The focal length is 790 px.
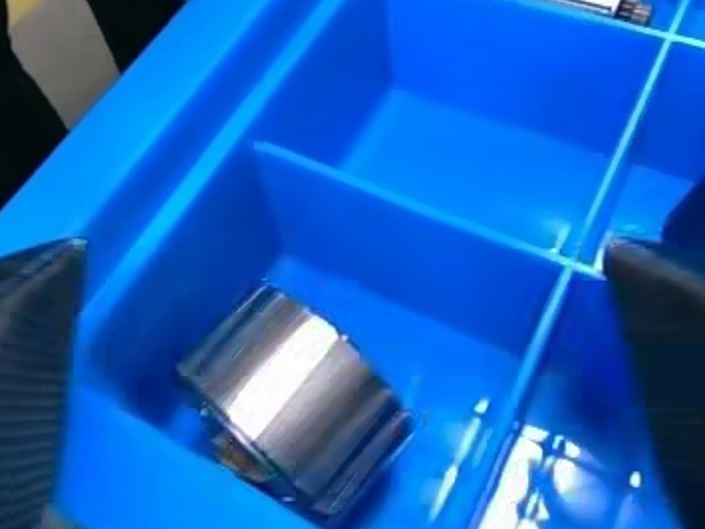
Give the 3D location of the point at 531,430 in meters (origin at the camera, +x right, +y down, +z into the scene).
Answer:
(0.030, 0.028, 0.143)

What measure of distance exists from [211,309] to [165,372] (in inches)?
0.57

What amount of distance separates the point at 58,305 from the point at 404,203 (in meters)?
0.060

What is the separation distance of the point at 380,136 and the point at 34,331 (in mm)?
111

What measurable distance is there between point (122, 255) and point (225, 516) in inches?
1.79

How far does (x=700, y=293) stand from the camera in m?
0.086

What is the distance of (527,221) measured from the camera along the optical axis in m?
0.165

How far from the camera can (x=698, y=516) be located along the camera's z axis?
0.088 meters

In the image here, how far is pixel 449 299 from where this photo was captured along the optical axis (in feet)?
0.475

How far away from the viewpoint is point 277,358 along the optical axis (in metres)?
0.118

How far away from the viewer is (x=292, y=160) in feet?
0.439

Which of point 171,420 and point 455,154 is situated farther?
point 455,154

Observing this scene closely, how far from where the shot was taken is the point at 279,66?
5.56 inches

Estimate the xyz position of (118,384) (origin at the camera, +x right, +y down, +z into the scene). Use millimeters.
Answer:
(-38, 20, 126)

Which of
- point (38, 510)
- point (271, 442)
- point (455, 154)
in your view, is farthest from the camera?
point (455, 154)

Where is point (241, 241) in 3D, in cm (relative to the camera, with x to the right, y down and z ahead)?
(-2.1, -0.4, 14.6)

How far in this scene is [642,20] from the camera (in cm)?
17.0

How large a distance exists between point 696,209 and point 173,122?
9.3cm

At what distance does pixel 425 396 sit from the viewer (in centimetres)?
14.8

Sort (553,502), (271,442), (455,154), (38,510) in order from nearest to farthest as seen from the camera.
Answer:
1. (38,510)
2. (271,442)
3. (553,502)
4. (455,154)

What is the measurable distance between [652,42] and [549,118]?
28 millimetres

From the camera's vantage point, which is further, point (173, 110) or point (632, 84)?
point (632, 84)
